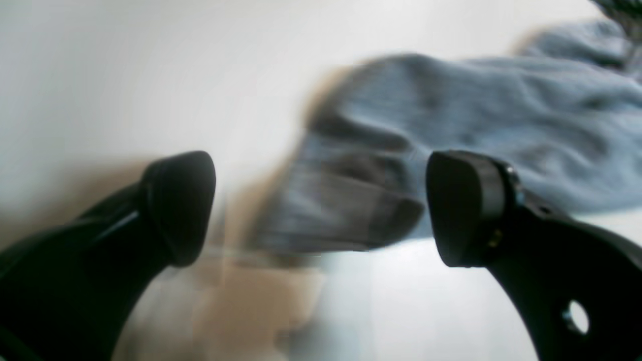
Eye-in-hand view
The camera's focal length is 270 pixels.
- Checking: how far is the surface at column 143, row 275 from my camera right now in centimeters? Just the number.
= 6.7
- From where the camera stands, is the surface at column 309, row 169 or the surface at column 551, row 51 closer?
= surface at column 309, row 169
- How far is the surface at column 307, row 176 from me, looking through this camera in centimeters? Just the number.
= 14.5
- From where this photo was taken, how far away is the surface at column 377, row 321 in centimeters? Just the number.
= 14.2
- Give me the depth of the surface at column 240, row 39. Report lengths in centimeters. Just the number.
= 15.1
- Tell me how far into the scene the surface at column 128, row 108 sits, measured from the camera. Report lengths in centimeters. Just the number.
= 13.2
